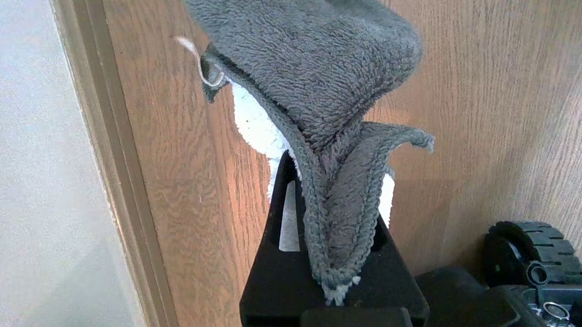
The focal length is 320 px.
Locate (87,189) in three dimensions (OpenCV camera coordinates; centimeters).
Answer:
(-26.1, 3.3, 40.1)

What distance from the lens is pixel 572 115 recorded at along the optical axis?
0.460m

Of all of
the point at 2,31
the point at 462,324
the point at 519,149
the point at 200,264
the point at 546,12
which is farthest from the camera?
the point at 200,264

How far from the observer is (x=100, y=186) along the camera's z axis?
1.393 feet

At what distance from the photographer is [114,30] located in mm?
422

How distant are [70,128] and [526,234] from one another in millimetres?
614

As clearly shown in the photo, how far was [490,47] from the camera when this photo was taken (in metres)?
0.427

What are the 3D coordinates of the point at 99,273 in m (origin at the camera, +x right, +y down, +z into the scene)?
(-0.265, 0.152, 0.428)

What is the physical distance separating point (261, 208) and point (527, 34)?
451 millimetres

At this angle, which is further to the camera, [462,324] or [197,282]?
[197,282]

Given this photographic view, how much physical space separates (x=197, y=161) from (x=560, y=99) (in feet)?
1.771

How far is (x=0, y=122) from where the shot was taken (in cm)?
28.0

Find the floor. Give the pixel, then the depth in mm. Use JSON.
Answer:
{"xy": [487, 112], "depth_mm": 462}

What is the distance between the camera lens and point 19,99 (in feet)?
0.985

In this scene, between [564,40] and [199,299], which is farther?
[199,299]

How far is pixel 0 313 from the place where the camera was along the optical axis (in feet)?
0.936

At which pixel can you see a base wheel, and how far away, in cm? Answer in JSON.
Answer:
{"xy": [526, 248], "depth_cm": 44.1}

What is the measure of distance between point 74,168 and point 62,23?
0.539ft

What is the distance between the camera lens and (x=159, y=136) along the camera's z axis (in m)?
0.481

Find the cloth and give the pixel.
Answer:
(318, 89)
